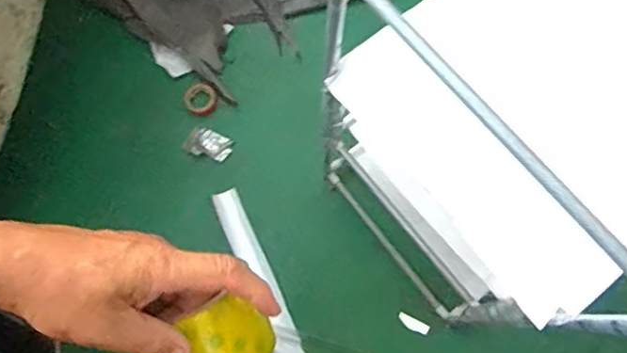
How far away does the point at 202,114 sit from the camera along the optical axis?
89.8cm

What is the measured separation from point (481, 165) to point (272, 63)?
14.53 inches

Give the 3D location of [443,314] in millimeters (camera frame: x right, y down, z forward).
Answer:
(183, 194, 786)

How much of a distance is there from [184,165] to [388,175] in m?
0.311

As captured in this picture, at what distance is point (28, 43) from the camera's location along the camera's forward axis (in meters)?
0.735

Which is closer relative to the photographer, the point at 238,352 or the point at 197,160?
the point at 238,352

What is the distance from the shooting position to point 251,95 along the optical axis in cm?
91.1

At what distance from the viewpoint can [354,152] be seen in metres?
0.826

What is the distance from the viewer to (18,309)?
0.307 m

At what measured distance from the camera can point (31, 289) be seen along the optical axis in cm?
30.6

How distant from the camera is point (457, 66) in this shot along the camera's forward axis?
519mm

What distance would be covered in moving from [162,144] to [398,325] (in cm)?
44.6

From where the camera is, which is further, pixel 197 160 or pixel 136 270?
pixel 197 160

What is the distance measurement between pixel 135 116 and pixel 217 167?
147mm

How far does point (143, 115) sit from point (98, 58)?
0.112 metres

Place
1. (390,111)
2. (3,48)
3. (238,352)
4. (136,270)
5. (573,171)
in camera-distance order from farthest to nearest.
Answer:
(390,111)
(3,48)
(573,171)
(238,352)
(136,270)

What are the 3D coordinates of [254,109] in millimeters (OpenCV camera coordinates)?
(-96, -108, 908)

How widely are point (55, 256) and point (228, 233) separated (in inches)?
20.81

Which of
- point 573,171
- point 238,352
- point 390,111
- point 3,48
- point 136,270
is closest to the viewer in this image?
point 136,270

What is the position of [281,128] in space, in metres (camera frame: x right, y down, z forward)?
(-0.051, -0.078, 0.904)

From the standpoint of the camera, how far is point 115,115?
0.836m

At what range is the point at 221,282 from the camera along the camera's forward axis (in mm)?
342

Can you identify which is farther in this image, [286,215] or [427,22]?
[286,215]
